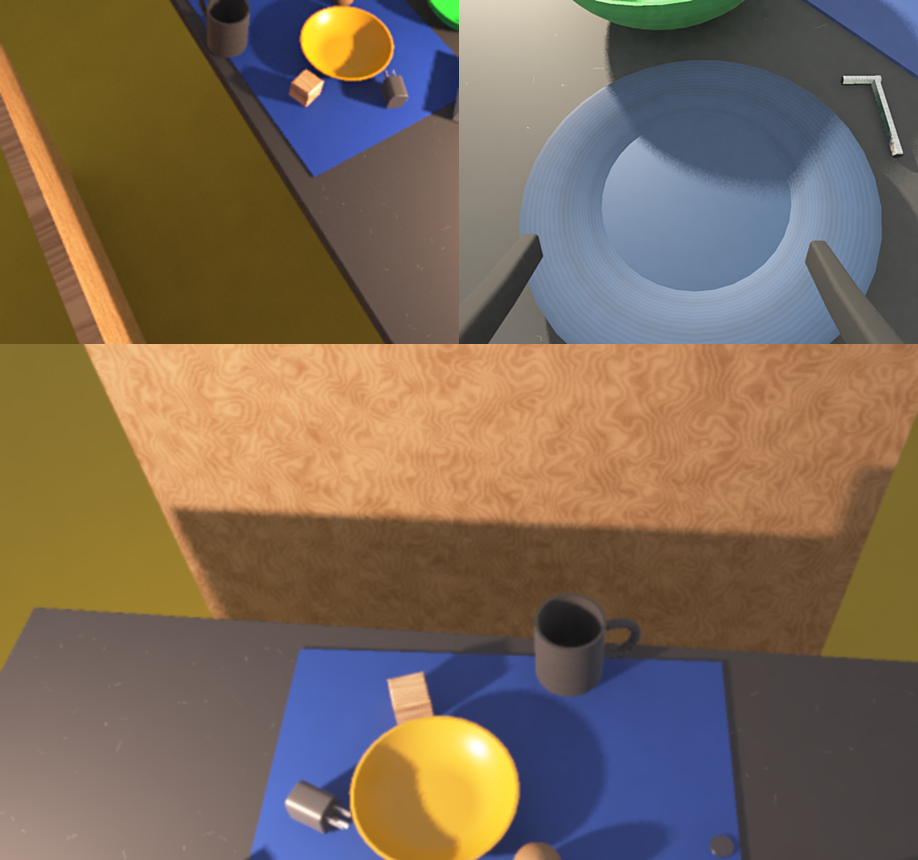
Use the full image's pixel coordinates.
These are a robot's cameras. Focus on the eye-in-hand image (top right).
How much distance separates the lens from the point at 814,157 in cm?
18.6

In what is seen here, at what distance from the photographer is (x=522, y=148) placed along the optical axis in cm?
21.8

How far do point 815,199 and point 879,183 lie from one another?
4.5 cm

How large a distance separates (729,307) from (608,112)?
0.143 metres

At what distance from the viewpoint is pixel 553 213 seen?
0.178 meters

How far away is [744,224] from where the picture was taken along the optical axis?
17.6 centimetres

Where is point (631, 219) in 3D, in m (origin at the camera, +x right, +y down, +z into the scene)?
(-0.033, 0.028, 0.182)

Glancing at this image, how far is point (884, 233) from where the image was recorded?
0.172m

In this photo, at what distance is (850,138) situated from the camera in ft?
0.602

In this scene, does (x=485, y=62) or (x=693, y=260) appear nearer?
(x=693, y=260)

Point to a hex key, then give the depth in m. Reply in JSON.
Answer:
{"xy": [881, 109], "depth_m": 0.207}

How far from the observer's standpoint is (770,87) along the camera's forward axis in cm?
21.0

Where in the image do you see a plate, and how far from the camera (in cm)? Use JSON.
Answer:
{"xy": [698, 210], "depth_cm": 18.2}

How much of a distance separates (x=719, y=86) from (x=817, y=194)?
0.097 m

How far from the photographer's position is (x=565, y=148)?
0.198m

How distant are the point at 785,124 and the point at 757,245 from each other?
3.16 inches

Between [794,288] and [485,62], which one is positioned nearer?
[794,288]

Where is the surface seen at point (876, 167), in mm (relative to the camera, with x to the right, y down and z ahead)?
(115, -3, 192)

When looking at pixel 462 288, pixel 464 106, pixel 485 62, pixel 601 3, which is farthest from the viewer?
pixel 485 62
